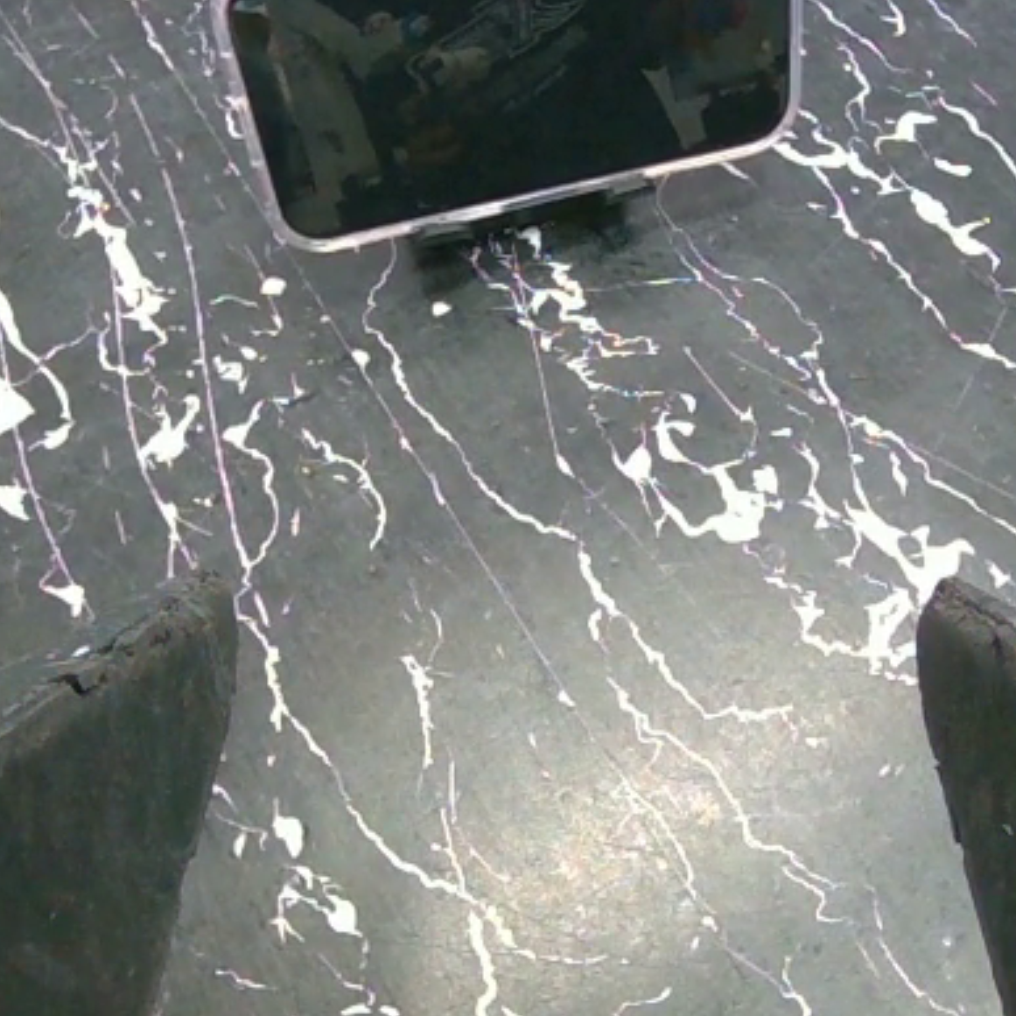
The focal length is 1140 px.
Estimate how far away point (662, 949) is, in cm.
24.7
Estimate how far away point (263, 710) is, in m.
0.269
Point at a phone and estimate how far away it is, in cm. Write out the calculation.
Position in the image: (510, 59)
Opposite edges: (243, 110), (796, 7)
Span in pixels = √((796 - 243)² + (110 - 7)²) = 563 px
Actual span ≈ 14.8 cm
Depth = focal length × actual span / span in pixels = 1140 × 14.8 / 563 = 30.0 cm
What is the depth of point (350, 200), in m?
0.298
